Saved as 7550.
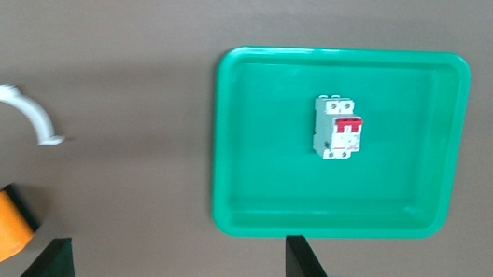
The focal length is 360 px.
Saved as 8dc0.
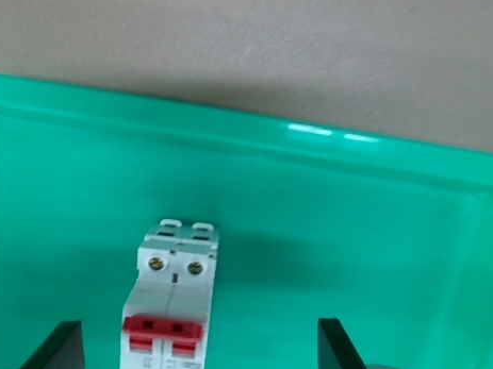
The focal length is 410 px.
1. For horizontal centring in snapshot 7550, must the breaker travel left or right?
left
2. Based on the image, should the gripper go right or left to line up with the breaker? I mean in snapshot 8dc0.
left
